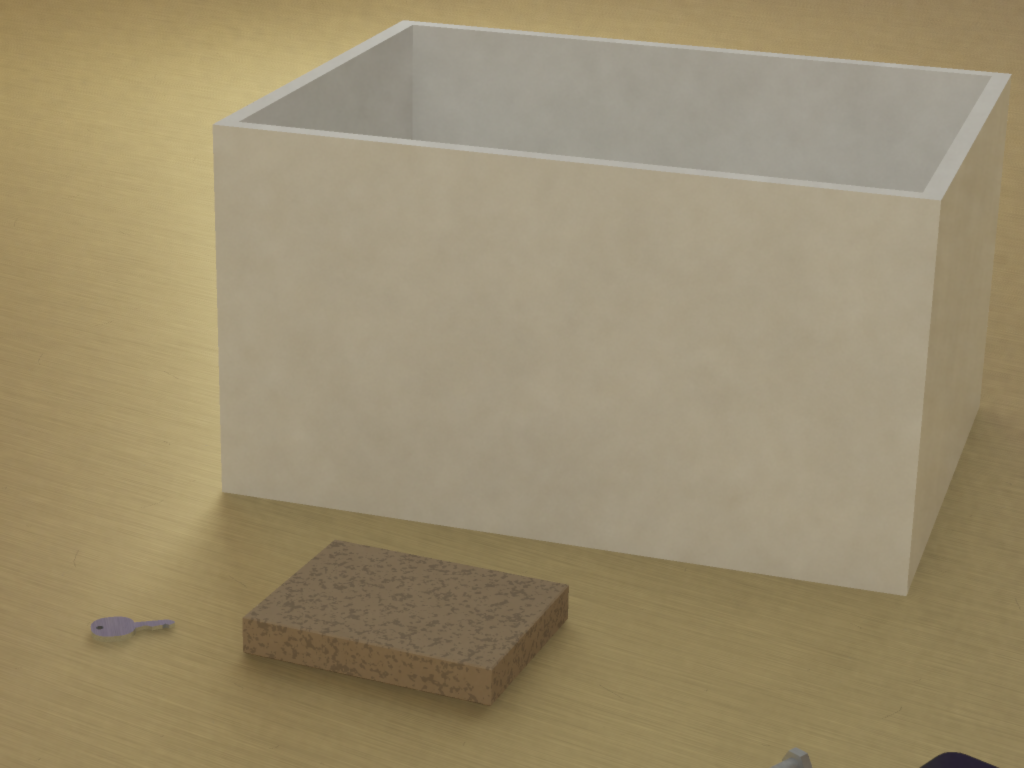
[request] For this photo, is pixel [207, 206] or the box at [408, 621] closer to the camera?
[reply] It's the box at [408, 621].
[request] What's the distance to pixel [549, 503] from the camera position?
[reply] I'd say 1.3 meters.
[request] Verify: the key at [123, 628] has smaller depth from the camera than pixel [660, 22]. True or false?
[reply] True
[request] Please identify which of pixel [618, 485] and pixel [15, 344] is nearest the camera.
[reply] Pixel [618, 485], it seems.
